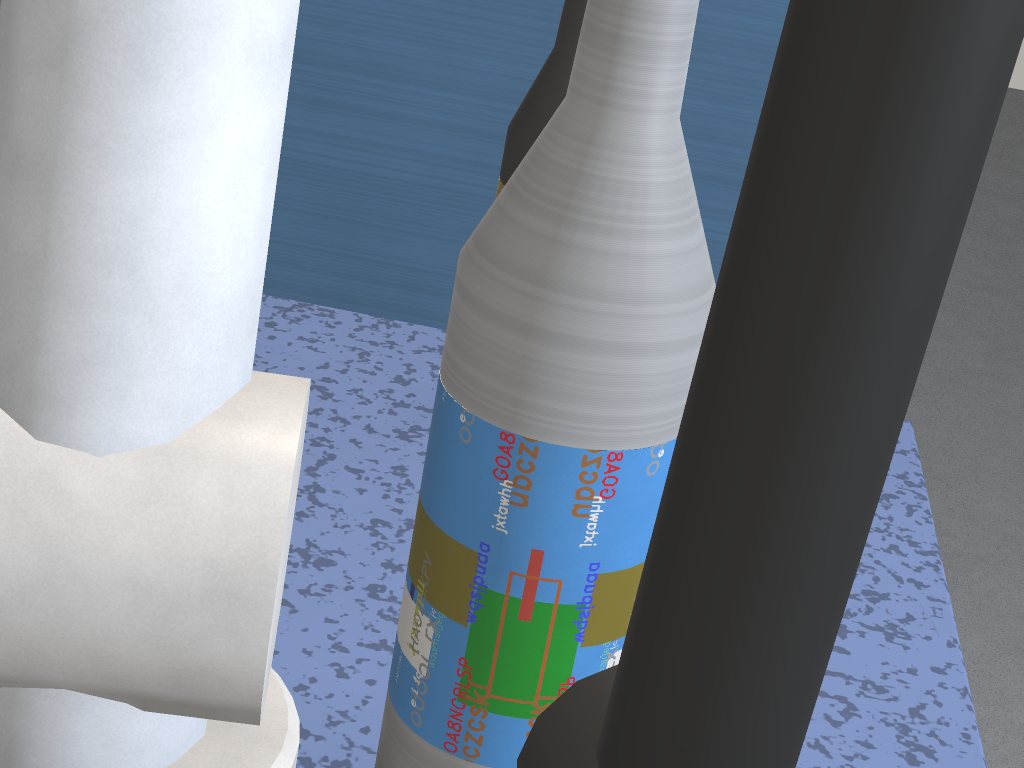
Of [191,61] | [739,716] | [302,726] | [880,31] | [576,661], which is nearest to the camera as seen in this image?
[880,31]

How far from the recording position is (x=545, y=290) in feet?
1.642

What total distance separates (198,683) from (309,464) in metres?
0.300

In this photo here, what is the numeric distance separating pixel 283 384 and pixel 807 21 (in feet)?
0.698

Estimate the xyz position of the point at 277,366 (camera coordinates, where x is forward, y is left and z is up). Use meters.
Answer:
(0.885, 0.112, 0.008)

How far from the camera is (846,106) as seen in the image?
0.362 meters

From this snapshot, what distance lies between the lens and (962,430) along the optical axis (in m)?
2.882

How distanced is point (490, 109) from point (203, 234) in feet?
2.248

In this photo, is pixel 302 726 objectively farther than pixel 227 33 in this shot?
Yes

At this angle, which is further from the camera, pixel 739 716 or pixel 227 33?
pixel 227 33

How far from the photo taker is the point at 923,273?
14.81 inches

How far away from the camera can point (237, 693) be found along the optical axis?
50.6 cm

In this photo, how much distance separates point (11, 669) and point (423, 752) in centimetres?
13.1

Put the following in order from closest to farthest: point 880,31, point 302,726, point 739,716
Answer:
1. point 880,31
2. point 739,716
3. point 302,726

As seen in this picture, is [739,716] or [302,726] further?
[302,726]

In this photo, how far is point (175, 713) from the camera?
0.525 metres

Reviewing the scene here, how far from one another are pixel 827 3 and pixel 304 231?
86.2cm

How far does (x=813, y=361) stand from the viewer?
0.381m

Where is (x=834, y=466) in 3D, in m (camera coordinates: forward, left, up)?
(0.391, -0.068, -0.017)

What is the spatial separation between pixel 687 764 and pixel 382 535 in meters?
0.347

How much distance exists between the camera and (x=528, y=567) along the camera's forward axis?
0.530 metres

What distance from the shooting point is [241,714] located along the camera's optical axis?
1.706ft

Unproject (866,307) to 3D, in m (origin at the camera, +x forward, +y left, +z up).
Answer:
(0.375, -0.072, 0.015)
